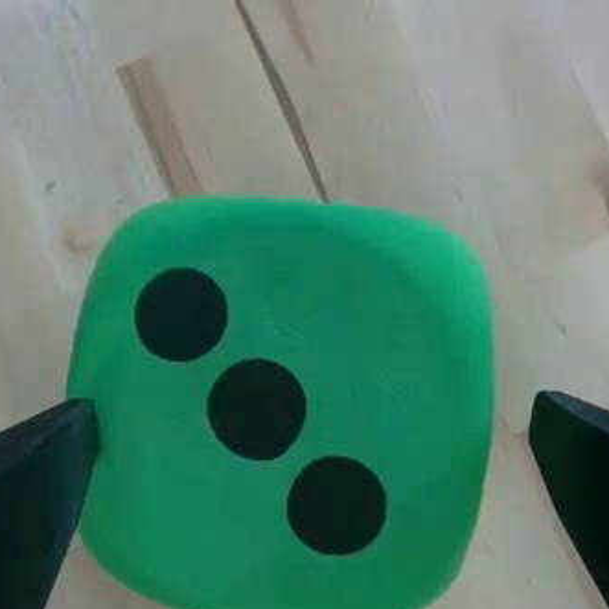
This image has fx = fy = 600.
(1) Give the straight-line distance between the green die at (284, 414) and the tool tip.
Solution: Distance from the claw tips to the green die at (284, 414) is estimated at 1.0 cm.
